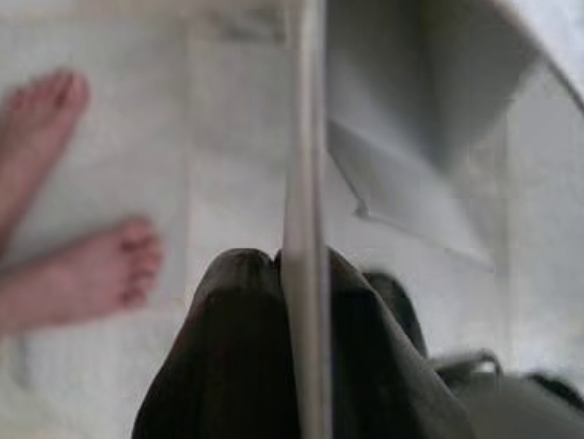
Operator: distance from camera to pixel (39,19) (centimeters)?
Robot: It's about 68.1 cm away.
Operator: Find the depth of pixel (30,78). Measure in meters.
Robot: Roughly 0.681 m.
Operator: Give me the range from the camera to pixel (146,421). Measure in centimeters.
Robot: About 6.5 cm.
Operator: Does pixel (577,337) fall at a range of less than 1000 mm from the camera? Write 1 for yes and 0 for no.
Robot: 1
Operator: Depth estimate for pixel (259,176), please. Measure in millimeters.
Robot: It's 659 mm away.
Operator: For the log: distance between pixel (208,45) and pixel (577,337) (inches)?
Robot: My estimate is 18.5 in.
